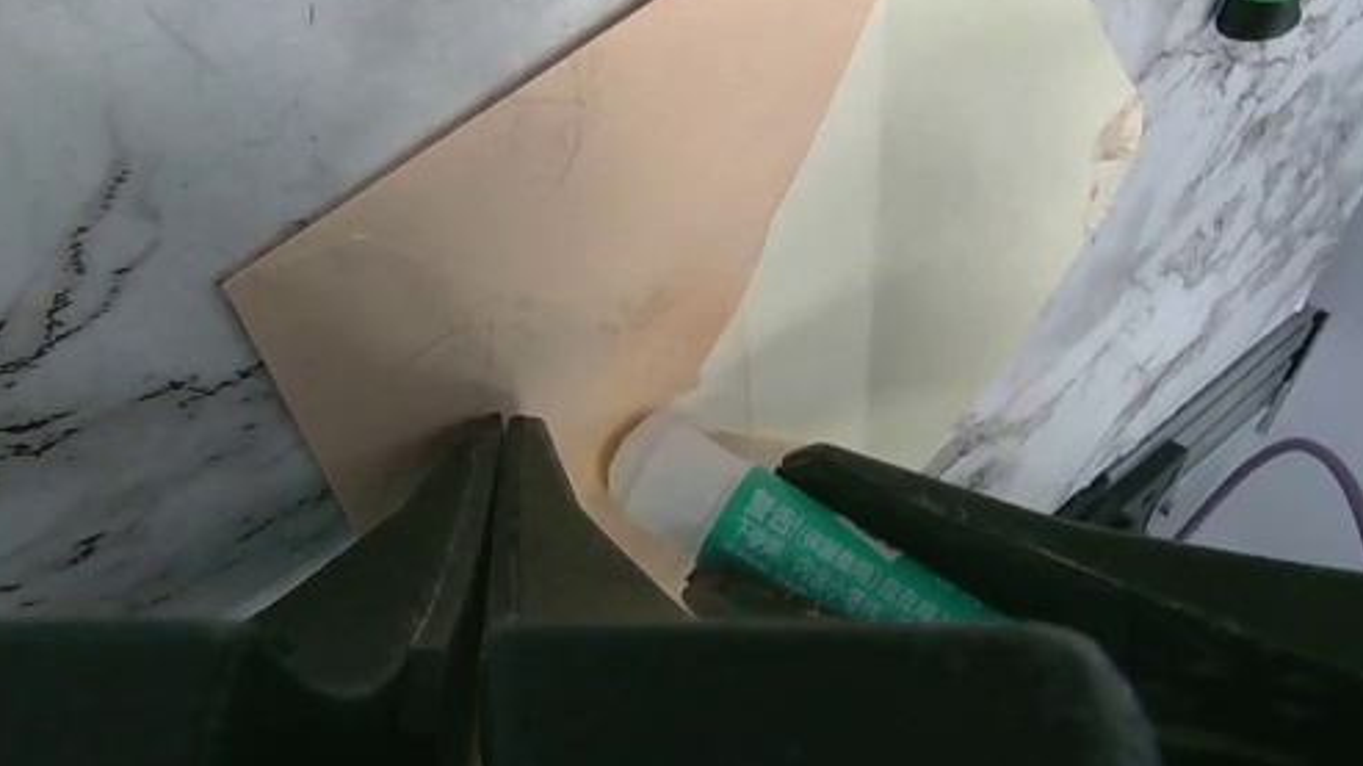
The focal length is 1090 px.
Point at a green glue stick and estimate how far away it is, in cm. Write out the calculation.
Position in the image: (687, 490)
Endpoints: (781, 585), (826, 506)
Size in the image = sqrt((826 - 781)^2 + (585 - 506)^2) = 91 px
Real size: about 1.4 cm
Depth = focal length * real size / size in the image = 1090 * 1.4 / 91 = 16.8 cm
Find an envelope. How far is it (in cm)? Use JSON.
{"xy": [792, 206], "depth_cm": 17.5}
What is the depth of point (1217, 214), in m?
0.39
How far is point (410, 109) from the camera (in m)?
0.12
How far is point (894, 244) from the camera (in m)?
0.20
